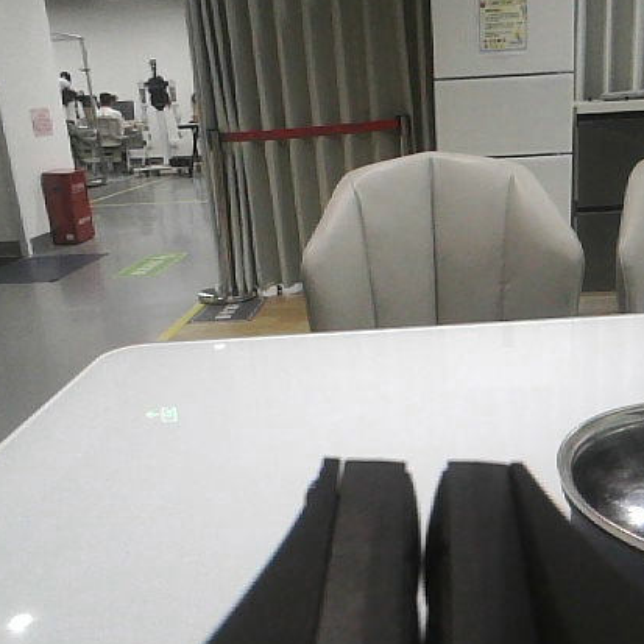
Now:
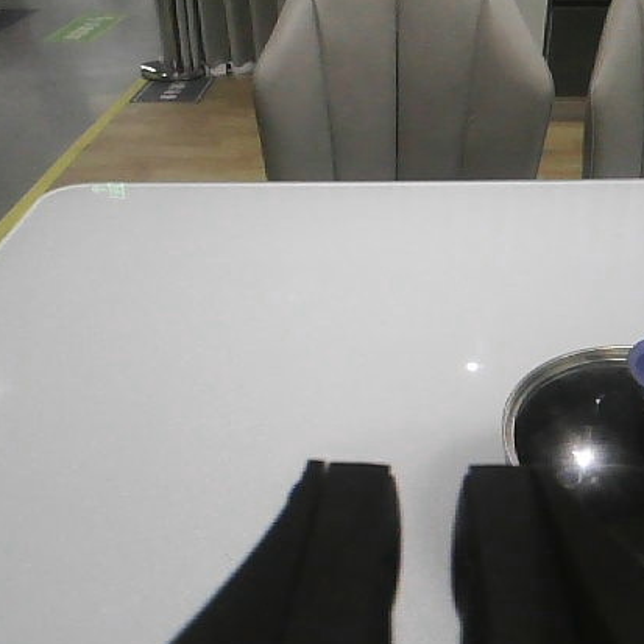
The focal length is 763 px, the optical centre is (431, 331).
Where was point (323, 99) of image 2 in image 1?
[367, 276]
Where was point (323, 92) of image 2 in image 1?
[367, 271]
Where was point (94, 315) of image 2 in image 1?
[147, 440]
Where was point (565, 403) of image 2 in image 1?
[622, 445]
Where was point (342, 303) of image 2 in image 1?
[389, 419]
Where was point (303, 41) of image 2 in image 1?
[348, 226]
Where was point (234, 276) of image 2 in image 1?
[283, 403]
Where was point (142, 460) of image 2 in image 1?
[188, 555]
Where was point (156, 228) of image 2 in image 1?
[210, 371]
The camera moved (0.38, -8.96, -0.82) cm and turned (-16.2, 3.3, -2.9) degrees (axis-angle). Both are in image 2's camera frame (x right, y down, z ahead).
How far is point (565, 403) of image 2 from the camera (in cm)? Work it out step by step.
Same point in image 1: (622, 445)
Lens distortion: small
Without the rotation = (622, 445) rotated by (16.2, -3.3, 2.9) degrees = (575, 236)
Parallax in y = 236 - 403 = -167 px
Pixels from centre = 236 - 331 = -95 px
Depth = (focal length * move down - pixels from centre * move ahead) / parallax = (763 * (-8.96) - (-95) * (-0.82)) / (-167) = (-6836.48 - 77.9) / (-167) = -6914.38 / (-167) = 41.4 cm
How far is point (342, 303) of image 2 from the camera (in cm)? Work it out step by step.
Same point in image 1: (389, 419)
Lens distortion: small
Without the rotation = (389, 419) rotated by (16.2, -3.3, 2.9) degrees = (345, 198)
Parallax in y = 198 - 303 = -105 px
Pixels from centre = 198 - 331 = -133 px
Depth = (focal length * move down - pixels from centre * move ahead) / parallax = (763 * (-8.96) - (-133) * (-0.82)) / (-105) = (-6836.48 - 109.06) / (-105) = -6945.54 / (-105) = 66.1 cm
